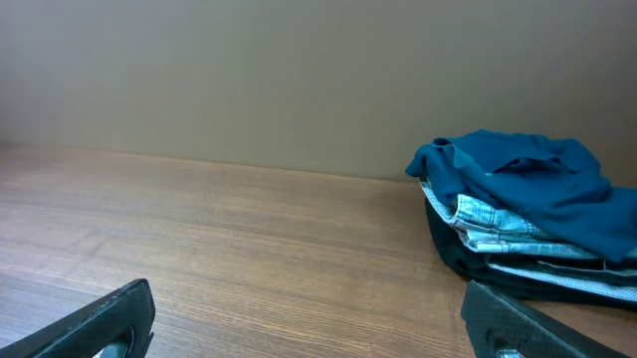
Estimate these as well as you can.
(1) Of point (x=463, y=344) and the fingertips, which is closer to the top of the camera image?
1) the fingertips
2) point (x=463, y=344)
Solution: 1
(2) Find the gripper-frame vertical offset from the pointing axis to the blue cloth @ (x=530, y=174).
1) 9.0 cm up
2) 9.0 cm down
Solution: 2
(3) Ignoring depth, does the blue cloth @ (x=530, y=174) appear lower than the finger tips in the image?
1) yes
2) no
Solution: 2
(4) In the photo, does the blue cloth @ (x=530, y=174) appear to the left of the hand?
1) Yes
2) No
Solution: 2
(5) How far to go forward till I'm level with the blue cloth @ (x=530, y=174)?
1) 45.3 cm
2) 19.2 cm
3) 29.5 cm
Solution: 3
